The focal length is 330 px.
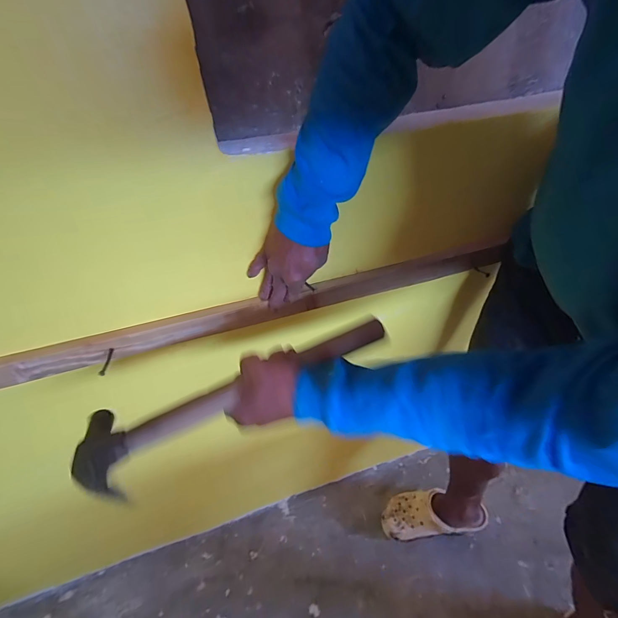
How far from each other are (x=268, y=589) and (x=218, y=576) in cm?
13.0

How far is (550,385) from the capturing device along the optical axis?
0.23 meters

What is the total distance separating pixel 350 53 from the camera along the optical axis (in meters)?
0.29

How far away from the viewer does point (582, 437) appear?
208 millimetres

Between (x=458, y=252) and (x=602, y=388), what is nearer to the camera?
(x=602, y=388)

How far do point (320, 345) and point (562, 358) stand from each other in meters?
0.22

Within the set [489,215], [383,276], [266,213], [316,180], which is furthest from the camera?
[489,215]

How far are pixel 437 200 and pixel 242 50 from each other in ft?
1.23

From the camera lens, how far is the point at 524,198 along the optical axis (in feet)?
1.85

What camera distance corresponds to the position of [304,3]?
430 millimetres

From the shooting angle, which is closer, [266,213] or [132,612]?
[266,213]

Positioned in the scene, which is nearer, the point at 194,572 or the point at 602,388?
the point at 602,388

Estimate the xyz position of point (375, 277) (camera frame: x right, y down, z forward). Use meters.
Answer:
(0.106, -0.049, 0.520)

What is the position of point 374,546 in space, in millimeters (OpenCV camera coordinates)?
(167, 606, 840)

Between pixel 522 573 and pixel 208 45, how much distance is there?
1190 mm

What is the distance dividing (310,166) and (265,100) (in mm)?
213

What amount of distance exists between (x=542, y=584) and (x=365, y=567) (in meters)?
0.39

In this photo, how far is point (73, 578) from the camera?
31.48 inches

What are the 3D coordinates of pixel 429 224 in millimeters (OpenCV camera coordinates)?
(218, -152, 595)

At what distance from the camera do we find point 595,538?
16.83 inches

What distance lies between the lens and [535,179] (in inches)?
21.60

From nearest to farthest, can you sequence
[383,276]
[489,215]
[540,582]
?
1. [383,276]
2. [489,215]
3. [540,582]

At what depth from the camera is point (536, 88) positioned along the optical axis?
22.37 inches
